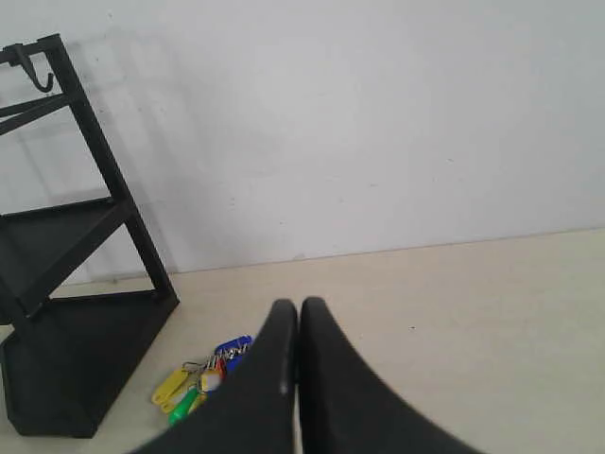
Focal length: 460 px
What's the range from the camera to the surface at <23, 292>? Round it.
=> 18 inches
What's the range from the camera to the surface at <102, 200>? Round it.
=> 25 inches
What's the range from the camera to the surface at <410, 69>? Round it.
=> 22 inches
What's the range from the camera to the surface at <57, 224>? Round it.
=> 24 inches
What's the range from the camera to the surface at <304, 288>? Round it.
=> 25 inches
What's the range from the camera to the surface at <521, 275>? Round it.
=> 22 inches
